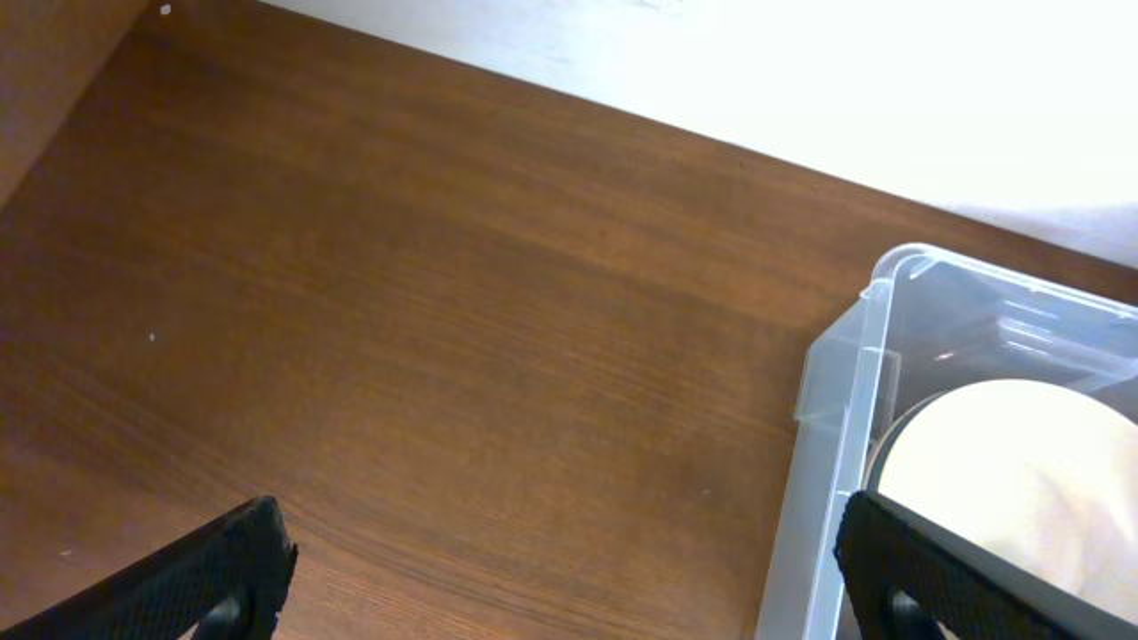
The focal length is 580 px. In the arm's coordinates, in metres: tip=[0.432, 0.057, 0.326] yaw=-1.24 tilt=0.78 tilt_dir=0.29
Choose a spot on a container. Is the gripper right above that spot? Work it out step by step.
Container: pixel (953, 322)
Where the gripper would land: (551, 516)
Error right in the image ≈ 0.265 m
Error up in the image ≈ 0.124 m
Image right, in the arm's axes = (cos(yaw), sin(yaw)) = (cos(-1.24), sin(-1.24)) = (0.325, -0.946)
Image up, in the arm's axes = (-sin(yaw), cos(yaw)) = (0.946, 0.325)
Move = error right × image right + error up × image up = 0.265 × (0.325, -0.946) + 0.124 × (0.946, 0.325) = (0.203, -0.210) m
Target = tip + move = (0.432, 0.057) + (0.203, -0.210) = (0.635, -0.153) m
Distance to move = √(0.203² + (-0.210)²) = 0.292 m
Lined up (within 0.02 m)? 0.292 ≥ 0.02, so no
